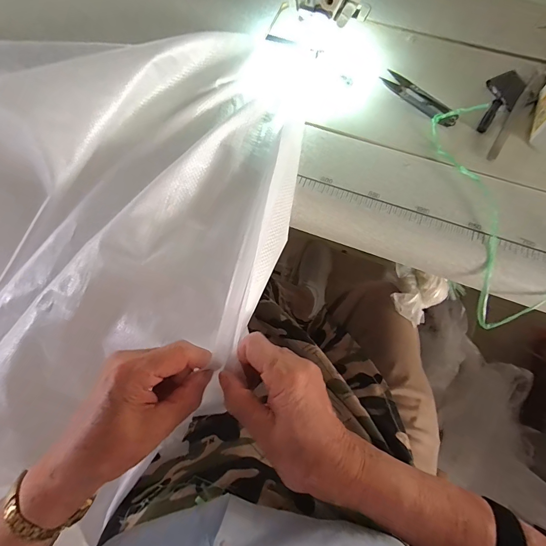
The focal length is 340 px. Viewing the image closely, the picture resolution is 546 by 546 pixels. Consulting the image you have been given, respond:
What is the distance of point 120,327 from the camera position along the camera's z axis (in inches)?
12.23

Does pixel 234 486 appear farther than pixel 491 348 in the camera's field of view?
No

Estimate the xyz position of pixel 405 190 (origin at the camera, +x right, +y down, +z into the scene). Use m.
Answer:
(0.134, -0.084, 0.345)

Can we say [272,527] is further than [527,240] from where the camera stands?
No

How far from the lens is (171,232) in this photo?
31.6 centimetres

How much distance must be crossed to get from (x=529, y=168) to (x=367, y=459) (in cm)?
32.0

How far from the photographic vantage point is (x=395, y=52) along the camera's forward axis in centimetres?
39.9

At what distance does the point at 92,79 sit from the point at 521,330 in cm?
105.9

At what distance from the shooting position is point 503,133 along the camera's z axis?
1.171ft

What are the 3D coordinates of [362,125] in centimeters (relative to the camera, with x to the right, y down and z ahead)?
(9.8, -16.2, 37.4)

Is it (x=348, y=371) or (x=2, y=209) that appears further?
(x=348, y=371)

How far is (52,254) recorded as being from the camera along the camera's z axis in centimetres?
35.2

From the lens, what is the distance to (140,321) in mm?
309

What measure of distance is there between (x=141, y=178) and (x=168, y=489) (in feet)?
0.976

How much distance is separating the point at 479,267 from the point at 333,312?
0.281 m

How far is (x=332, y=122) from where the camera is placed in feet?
1.225

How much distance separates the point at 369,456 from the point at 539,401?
0.855 m

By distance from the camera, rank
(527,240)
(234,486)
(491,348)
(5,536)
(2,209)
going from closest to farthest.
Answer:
(5,536) → (234,486) → (527,240) → (2,209) → (491,348)

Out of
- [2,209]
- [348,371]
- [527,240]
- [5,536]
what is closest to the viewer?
[5,536]

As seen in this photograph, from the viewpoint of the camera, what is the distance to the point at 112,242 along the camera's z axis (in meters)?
0.304

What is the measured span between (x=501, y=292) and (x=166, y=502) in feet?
1.186

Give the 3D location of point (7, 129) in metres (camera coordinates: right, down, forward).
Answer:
(-0.252, -0.136, 0.323)

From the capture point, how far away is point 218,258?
1.012ft
